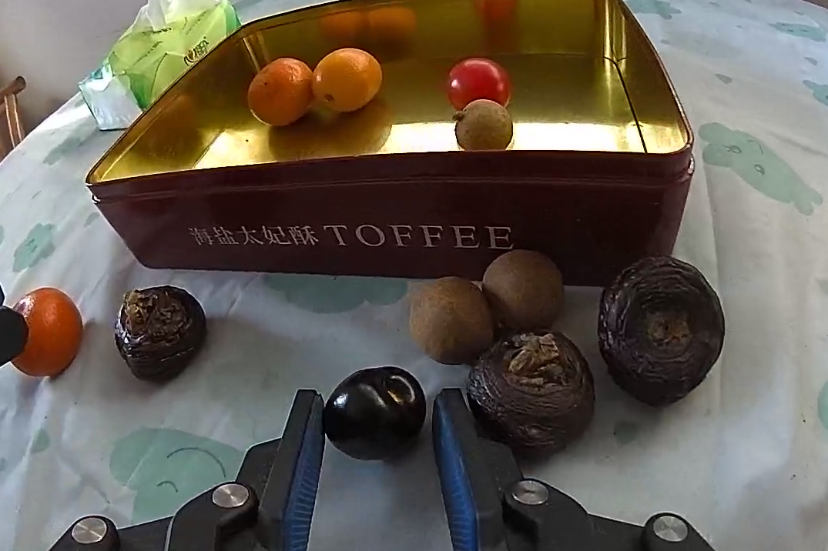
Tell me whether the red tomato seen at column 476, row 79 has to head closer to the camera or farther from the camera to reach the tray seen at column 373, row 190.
closer
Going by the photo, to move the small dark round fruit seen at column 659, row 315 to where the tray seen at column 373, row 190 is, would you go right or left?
left
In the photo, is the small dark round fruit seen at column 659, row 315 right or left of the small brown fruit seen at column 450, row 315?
right
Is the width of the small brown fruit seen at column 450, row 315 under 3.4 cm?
yes
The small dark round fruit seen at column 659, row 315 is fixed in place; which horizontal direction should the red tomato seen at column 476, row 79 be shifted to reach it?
right
